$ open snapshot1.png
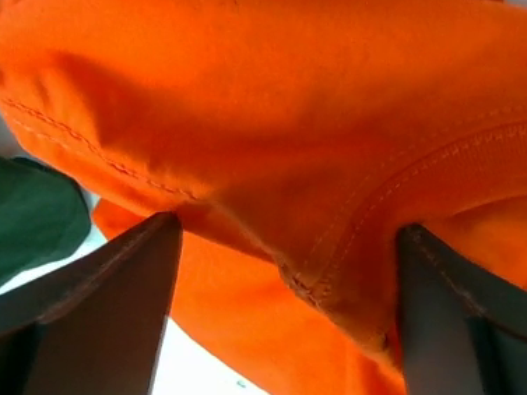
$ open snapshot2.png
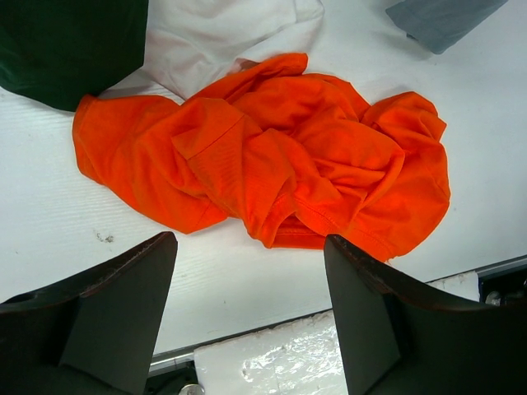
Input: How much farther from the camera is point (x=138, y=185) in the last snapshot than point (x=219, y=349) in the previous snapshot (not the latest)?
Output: 2.9in.
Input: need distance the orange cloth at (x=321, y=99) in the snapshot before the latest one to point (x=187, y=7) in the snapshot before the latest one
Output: 1.4in.
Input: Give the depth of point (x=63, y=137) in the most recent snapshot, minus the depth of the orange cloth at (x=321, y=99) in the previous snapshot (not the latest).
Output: 7.4in.
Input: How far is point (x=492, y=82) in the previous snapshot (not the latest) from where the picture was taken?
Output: 4.8in.
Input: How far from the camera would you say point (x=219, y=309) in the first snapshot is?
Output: 7.8in.
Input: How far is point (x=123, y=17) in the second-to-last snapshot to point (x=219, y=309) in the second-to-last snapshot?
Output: 4.4in.
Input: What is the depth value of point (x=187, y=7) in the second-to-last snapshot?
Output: 4.8in.
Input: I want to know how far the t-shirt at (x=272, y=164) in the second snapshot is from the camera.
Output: 11.0in.
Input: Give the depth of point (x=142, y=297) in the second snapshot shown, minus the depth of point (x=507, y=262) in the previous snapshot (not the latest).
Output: -1.3in.
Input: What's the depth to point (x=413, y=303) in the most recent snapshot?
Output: 2.6in.
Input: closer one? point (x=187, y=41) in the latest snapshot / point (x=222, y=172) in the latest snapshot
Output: Point (x=222, y=172) in the latest snapshot.
